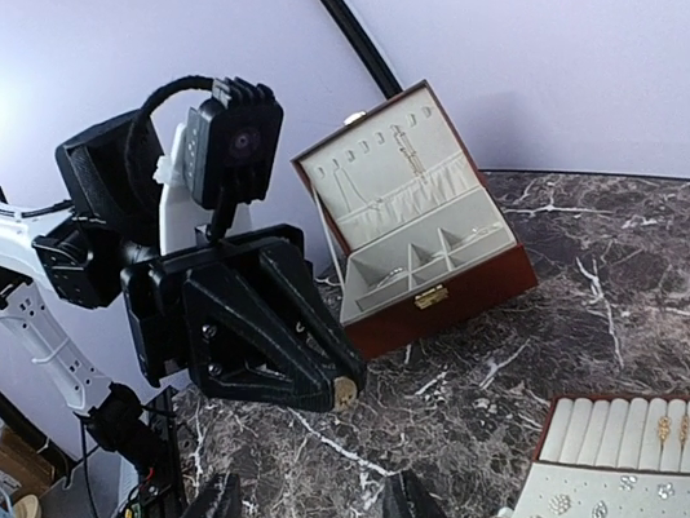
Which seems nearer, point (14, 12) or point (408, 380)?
point (408, 380)

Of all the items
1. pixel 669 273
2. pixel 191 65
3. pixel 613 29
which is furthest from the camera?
pixel 191 65

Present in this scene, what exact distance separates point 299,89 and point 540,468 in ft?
2.48

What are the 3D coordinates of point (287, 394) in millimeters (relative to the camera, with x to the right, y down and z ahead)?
(-23, 55, 173)

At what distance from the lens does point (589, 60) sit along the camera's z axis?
0.48m

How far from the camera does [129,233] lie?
0.781ft

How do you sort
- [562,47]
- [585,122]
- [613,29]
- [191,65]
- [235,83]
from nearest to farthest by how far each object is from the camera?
[235,83] < [613,29] < [562,47] < [585,122] < [191,65]

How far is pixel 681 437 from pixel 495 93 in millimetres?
590

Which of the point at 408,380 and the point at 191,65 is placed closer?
the point at 408,380

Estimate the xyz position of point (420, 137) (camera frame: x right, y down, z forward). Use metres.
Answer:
(0.109, -0.172, 0.610)

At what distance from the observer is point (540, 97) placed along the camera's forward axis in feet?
1.95

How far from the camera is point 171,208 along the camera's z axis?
0.648 ft

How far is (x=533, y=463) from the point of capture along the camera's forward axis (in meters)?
0.28

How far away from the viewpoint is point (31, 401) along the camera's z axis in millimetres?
675

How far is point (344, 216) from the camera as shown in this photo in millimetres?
663

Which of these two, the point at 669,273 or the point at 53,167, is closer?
the point at 669,273

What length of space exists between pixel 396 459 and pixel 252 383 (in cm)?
25.5

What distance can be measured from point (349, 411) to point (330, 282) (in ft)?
1.09

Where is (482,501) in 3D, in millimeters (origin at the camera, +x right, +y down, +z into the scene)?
(110, 187, 298)

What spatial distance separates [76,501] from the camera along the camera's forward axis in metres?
0.60

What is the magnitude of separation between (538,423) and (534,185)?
1.389 ft

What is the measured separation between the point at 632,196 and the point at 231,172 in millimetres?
504

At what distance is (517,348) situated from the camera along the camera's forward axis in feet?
1.35
